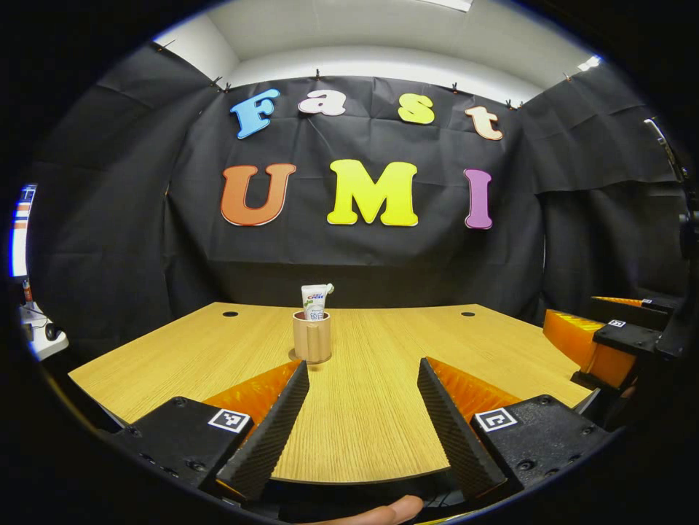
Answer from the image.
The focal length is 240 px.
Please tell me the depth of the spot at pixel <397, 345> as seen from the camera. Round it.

50 cm

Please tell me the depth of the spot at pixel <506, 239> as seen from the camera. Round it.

83 cm

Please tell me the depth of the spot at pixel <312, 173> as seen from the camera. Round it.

82 cm

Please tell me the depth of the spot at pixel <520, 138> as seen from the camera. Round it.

80 cm

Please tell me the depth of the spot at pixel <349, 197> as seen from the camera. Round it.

82 cm

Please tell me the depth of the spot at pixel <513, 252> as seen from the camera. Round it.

83 cm

